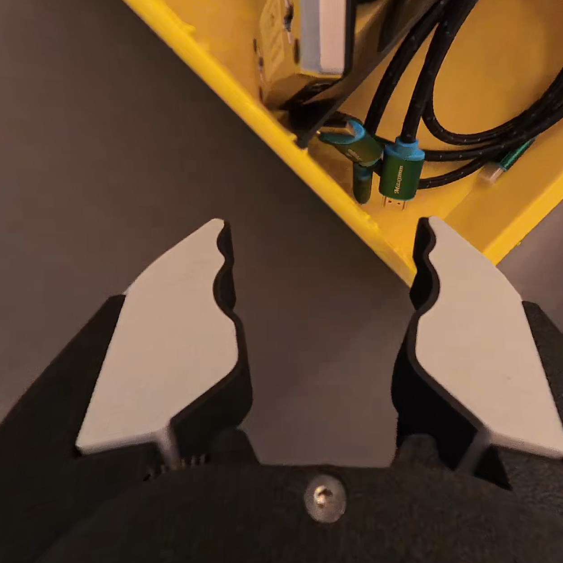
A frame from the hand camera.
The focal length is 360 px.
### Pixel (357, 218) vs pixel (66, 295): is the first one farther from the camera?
no

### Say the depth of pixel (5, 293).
about 217 mm

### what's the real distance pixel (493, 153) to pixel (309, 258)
about 138 mm

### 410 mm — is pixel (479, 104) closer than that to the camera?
yes

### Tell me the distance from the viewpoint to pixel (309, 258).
about 240 mm

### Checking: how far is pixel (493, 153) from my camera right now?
about 209 mm

